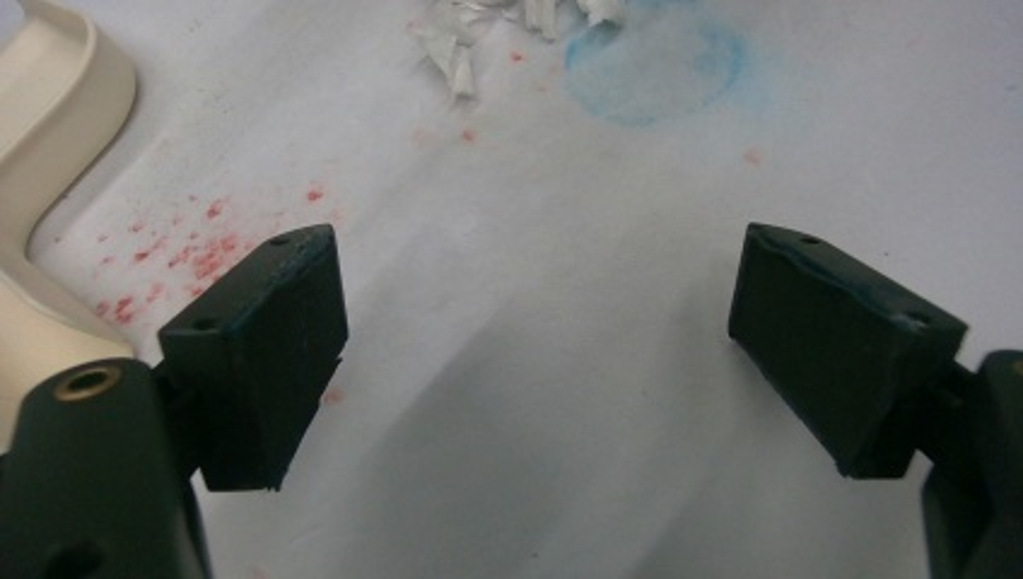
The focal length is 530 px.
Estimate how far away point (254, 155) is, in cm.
15.7
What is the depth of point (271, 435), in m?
0.076
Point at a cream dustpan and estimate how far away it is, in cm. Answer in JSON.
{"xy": [49, 109], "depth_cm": 15.4}
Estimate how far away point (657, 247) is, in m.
0.116
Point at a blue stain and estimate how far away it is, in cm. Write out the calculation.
Location: (657, 54)
Edge pixels: (565, 62), (741, 62)
Apparent span = 741 - 565 = 176 px
Actual span ≈ 4.5 cm
Distance = focal length × actual span / apparent span = 530 × 4.5 / 176 = 13.6 cm
